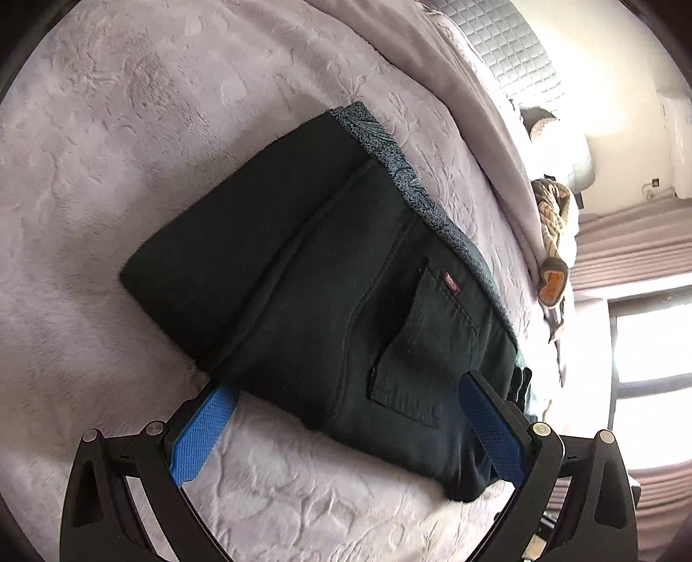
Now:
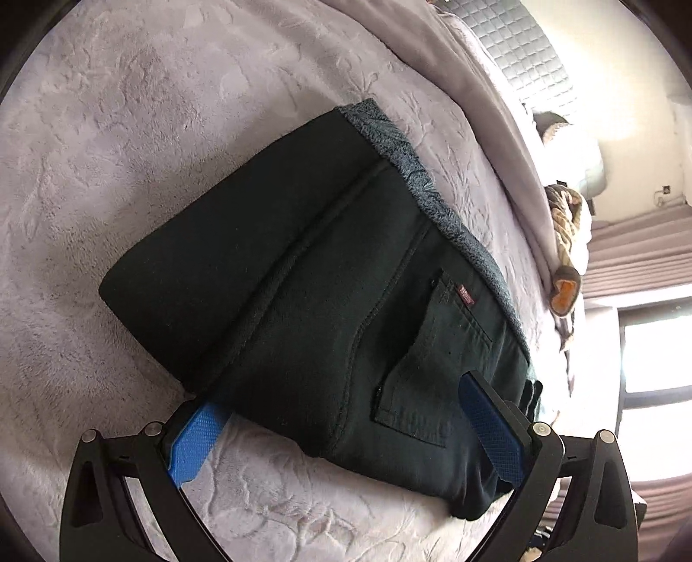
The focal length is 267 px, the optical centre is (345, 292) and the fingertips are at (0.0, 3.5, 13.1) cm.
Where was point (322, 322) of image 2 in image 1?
[316, 306]
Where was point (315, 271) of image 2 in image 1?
[308, 260]
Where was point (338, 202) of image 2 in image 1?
[329, 201]
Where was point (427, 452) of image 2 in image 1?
[421, 432]
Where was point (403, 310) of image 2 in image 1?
[392, 298]
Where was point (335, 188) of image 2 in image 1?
[326, 186]
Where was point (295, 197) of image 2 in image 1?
[290, 195]
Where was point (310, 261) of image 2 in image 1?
[304, 252]
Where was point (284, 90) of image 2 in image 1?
[279, 95]
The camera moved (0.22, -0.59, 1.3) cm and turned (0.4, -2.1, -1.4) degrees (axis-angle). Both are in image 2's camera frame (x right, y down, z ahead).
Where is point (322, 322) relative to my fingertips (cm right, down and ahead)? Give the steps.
Match in image 1: (316, 306)
Lens distortion: small
Without the rotation = (316, 306) rotated by (-0.4, 2.1, 1.4) degrees = (326, 307)
Shift in y = 307 - 322 = -15 px
Pixels from centre = 307 - 292 = 15 px
Depth = (focal length * move down - pixels from centre * move ahead) / shift = (267 * (-0.59) - 15 * 1.3) / (-15) = (-157.53 - 19.5) / (-15) = -177.03 / (-15) = 11.8 cm
Right of the camera = (x - centre x) * depth / focal length = (322 - 345) * 11.8 / 267 = -1.0 cm
Down from the camera = (y - centre y) * depth / focal length = (322 - 292) * 11.8 / 267 = 1.3 cm
Offset = (right, down, depth) - fingertips = (-1.0, 1.3, 11.8) - (0.0, 3.5, 13.1) = (-1.0, -2.2, -1.3) cm
If I closed now, would that point be between the fingertips? no
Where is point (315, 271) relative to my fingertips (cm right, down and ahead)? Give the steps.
Match in image 1: (308, 260)
Lens distortion: small
Without the rotation = (308, 260) rotated by (-0.4, 2.1, 1.4) degrees = (319, 261)
Shift in y = 261 - 271 = -10 px
Pixels from centre = 261 - 292 = -31 px
Depth = (focal length * move down - pixels from centre * move ahead) / shift = (267 * (-0.59) - (-31) * 1.3) / (-10) = (-157.53 - (-40.3)) / (-10) = -117.23 / (-10) = 11.7 cm
Right of the camera = (x - centre x) * depth / focal length = (315 - 345) * 11.7 / 267 = -1.3 cm
Down from the camera = (y - centre y) * depth / focal length = (271 - 292) * 11.7 / 267 = -0.9 cm
Offset = (right, down, depth) - fingertips = (-1.3, -0.9, 11.7) - (0.0, 3.5, 13.1) = (-1.3, -4.4, -1.4) cm
If I closed now, would that point be between the fingertips? no
